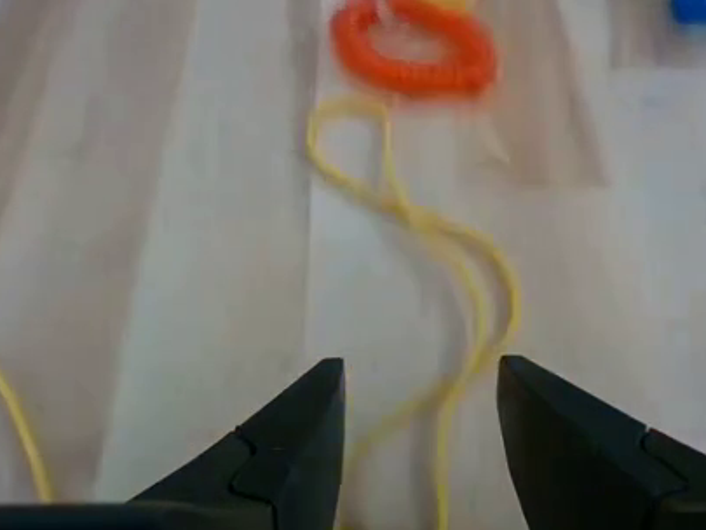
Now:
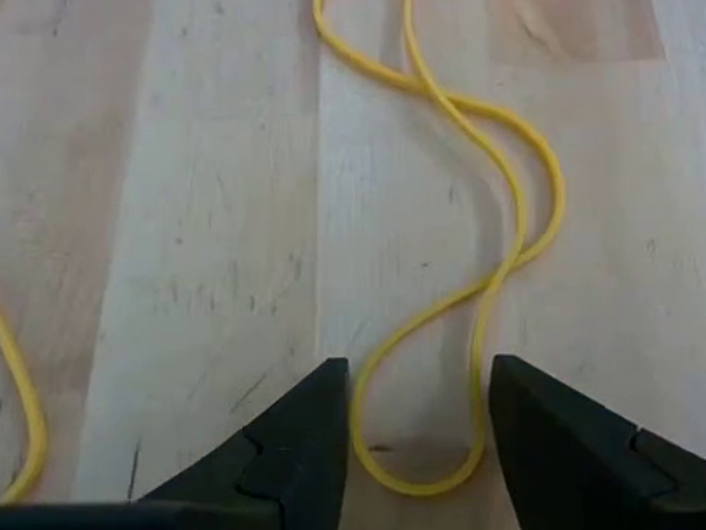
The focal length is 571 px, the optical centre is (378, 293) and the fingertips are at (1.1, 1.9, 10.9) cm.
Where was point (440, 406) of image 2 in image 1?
[409, 500]
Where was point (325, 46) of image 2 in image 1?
[315, 171]
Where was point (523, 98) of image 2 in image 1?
[485, 217]
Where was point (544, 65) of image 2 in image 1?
[504, 188]
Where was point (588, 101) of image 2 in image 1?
[541, 222]
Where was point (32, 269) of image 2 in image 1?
[51, 367]
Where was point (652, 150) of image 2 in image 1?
[598, 267]
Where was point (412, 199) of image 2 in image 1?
[387, 308]
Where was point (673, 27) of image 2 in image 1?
[617, 159]
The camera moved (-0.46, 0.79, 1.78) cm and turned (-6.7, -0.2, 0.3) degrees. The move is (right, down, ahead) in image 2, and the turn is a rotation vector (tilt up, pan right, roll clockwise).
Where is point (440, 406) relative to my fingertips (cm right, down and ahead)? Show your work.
In image 1: (409, 500)
Lens distortion: small
Corrected for the turn = (409, 500) rotated by (6.7, 0.2, -0.3) degrees = (411, 427)
Parallax in x = 411 - 440 = -29 px
Pixels from centre = 411 - 378 = 33 px
Depth = (focal length * move right - pixels from centre * move ahead) / parallax = (571 * (-0.46) - 33 * 1.78) / (-29) = (-262.66 - 58.74) / (-29) = -321.4 / (-29) = 11.1 cm
Right of the camera = (x - centre x) * depth / focal length = (440 - 378) * 11.1 / 571 = 1.2 cm
Down from the camera = (y - centre y) * depth / focal length = (406 - 293) * 11.1 / 571 = 2.2 cm
Offset = (right, down, depth) - fingertips = (1.2, 2.2, 11.1) - (1.1, 1.9, 10.9) = (0.1, 0.3, 0.2) cm
If I closed now, would that point be between the fingertips? yes
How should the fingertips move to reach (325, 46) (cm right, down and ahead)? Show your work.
In image 1: (315, 171)
Lens distortion: small
Corrected for the turn = (315, 171) rotated by (6.7, 0.2, -0.3) degrees = (314, 99)
Parallax in y = 99 - 46 = 53 px
Pixels from centre = 99 - 293 = -194 px
Depth = (focal length * move down - pixels from centre * move ahead) / parallax = (571 * 0.79 - (-194) * 1.78) / 53 = (451.09 - (-345.32)) / 53 = 796.41 / 53 = 15.0 cm
Right of the camera = (x - centre x) * depth / focal length = (325 - 378) * 15.0 / 571 = -1.4 cm
Down from the camera = (y - centre y) * depth / focal length = (46 - 293) * 15.0 / 571 = -6.5 cm
Offset = (right, down, depth) - fingertips = (-1.4, -6.5, 15.0) - (1.1, 1.9, 10.9) = (-2.5, -8.4, 4.1) cm
If I closed now, would that point be between the fingertips? no
